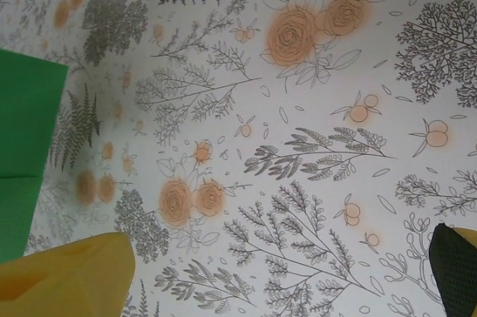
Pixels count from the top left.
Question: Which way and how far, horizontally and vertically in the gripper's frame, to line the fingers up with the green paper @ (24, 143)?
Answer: 22.0 cm to the left and 7.2 cm down.

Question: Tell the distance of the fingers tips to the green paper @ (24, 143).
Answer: About 29.6 cm.

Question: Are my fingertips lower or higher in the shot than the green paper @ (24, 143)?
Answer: Lower.

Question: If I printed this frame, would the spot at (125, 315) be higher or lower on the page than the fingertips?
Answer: Lower.

